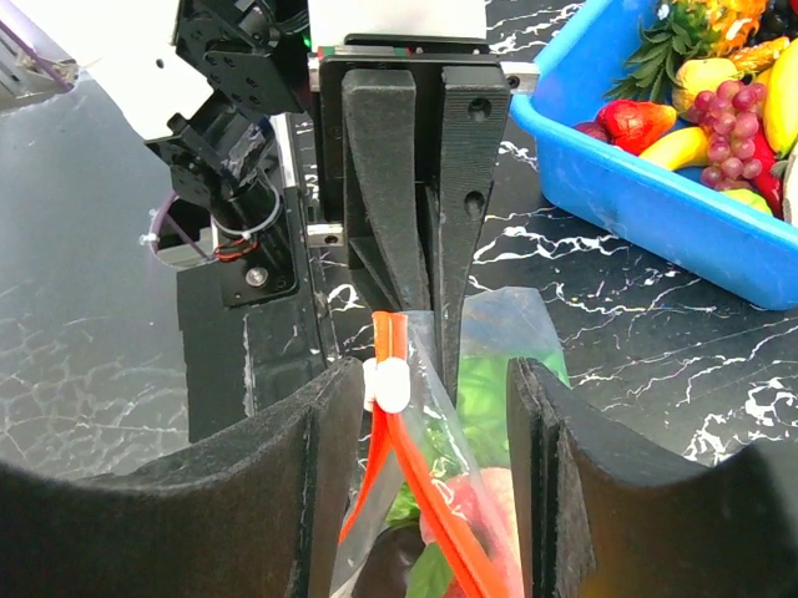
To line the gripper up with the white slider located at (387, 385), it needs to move 1.4 cm left.
